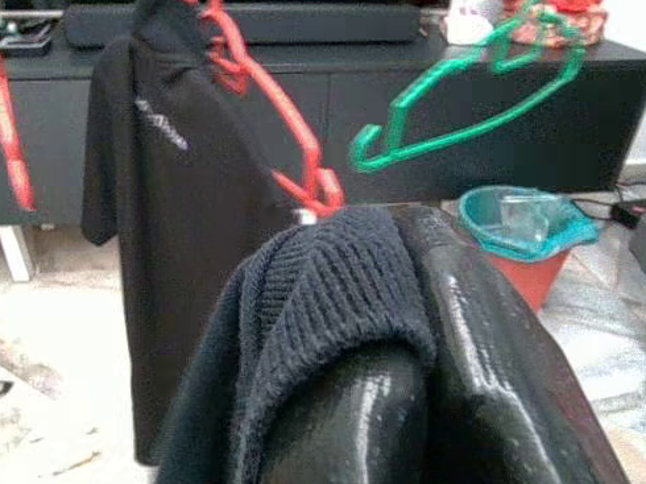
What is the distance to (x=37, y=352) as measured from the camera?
1.139 metres

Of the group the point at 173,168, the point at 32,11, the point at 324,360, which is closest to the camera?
the point at 324,360

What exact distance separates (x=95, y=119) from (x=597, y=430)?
627mm

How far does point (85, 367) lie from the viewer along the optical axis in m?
1.111

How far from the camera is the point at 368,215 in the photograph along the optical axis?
8.0cm

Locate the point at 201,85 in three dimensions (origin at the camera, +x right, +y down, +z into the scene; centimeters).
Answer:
(-10.0, -12.9, 43.5)

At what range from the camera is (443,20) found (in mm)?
1349

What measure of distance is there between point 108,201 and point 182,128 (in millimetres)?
262

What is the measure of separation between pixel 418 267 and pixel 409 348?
1.5cm

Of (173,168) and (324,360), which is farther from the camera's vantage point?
(173,168)

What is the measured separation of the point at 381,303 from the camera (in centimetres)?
6.2

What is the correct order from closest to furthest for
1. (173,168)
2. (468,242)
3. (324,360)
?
(324,360)
(468,242)
(173,168)

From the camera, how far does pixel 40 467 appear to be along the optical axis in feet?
3.009

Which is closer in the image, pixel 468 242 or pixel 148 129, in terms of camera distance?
pixel 468 242

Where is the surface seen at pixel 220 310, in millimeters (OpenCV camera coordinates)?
(-18, 12, 92)

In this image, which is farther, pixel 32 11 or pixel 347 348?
pixel 32 11

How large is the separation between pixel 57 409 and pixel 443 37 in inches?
47.95

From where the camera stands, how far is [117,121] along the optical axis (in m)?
0.543

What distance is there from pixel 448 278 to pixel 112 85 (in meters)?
0.541

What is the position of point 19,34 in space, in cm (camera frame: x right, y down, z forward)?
(-67.9, -46.3, 116.1)

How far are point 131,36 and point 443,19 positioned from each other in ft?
3.493

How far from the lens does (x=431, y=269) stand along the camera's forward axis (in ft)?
0.231

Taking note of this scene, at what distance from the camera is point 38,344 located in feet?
3.801
